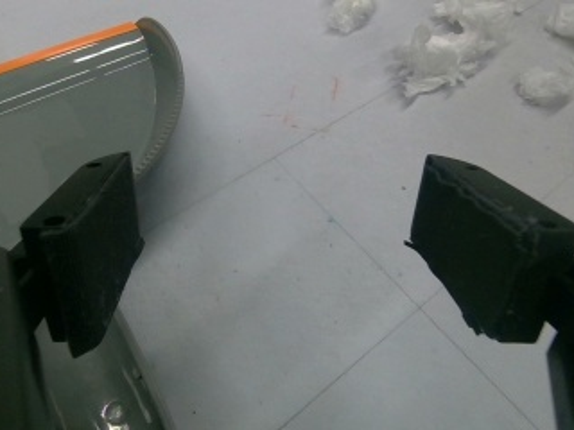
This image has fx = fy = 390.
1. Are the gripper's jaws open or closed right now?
Open
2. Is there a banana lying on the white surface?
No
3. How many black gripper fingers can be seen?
Two
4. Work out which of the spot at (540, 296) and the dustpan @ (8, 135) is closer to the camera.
the spot at (540, 296)
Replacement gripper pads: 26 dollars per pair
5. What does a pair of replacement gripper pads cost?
A pair of replacement gripper pads costs 26 dollars.
